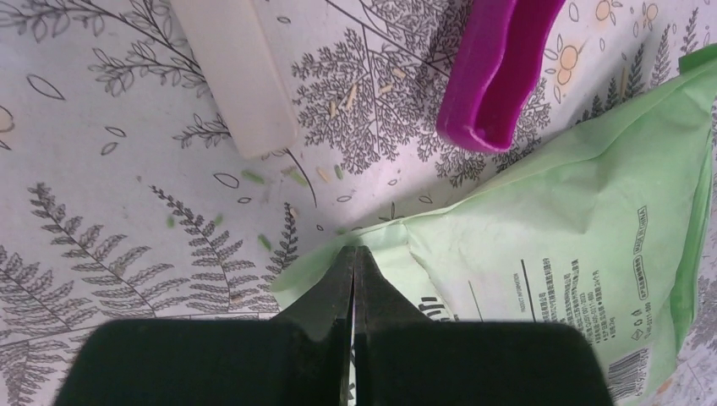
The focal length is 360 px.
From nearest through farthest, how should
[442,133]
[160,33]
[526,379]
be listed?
[526,379] < [160,33] < [442,133]

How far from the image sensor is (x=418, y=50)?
130 mm

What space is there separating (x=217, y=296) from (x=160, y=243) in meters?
0.030

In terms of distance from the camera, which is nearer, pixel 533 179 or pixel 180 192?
pixel 180 192

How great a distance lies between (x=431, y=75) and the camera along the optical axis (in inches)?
5.36

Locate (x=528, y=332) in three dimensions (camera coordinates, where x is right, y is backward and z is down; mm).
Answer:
(16, -34, 12)

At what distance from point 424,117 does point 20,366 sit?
6.39 inches

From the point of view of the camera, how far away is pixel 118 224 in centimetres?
11.3

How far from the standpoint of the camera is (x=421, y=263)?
0.530 feet

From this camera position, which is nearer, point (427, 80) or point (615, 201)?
point (427, 80)

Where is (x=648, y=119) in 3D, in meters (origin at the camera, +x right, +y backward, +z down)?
(0.132, -0.165, -0.040)

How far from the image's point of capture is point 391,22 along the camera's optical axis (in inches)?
4.83

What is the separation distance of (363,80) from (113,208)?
0.090 meters

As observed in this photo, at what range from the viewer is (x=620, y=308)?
0.627ft

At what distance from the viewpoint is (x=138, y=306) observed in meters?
0.125

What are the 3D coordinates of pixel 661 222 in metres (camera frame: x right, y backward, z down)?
(0.148, -0.177, 0.007)

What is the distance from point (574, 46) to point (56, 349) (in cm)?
23.1

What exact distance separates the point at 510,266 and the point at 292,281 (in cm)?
10.0

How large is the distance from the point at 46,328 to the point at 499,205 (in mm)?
172

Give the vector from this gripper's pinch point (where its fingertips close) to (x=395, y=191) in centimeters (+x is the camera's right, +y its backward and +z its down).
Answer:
(1.7, 0.0, -2.5)

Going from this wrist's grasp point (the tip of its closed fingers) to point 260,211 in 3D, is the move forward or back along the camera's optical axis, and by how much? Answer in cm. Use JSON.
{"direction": "back", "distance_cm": 2.0}

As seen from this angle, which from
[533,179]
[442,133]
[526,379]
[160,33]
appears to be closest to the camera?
[526,379]

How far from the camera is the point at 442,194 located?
160mm

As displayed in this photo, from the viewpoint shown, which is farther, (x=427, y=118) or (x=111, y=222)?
(x=427, y=118)

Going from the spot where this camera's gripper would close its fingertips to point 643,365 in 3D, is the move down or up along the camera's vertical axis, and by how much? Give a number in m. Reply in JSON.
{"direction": "down", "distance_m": 0.080}

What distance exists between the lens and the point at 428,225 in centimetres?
15.6

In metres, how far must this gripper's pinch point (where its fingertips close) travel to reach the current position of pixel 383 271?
0.016
